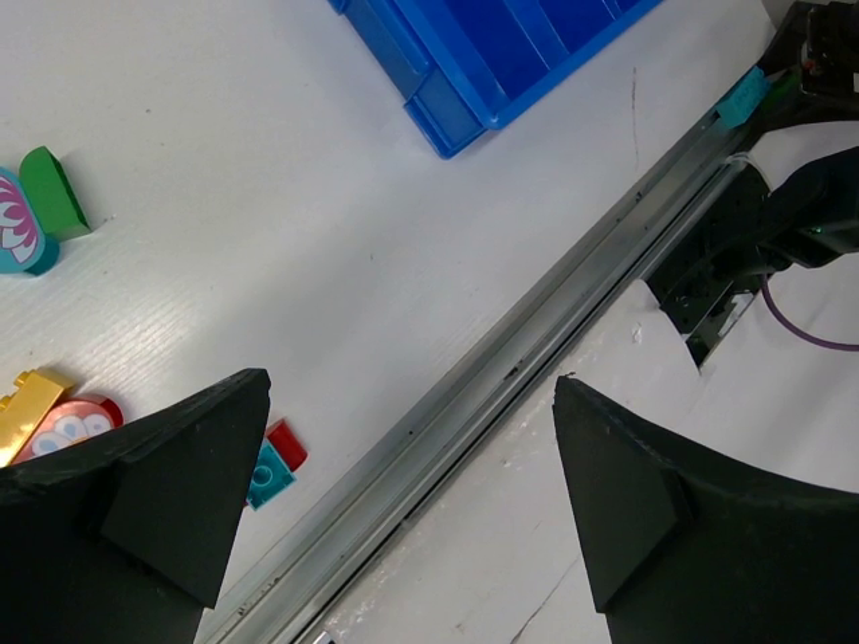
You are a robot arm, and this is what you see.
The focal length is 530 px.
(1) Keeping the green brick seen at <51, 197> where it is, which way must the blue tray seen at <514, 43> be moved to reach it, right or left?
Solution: Left.
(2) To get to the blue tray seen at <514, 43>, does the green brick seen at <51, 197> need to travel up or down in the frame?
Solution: Up.
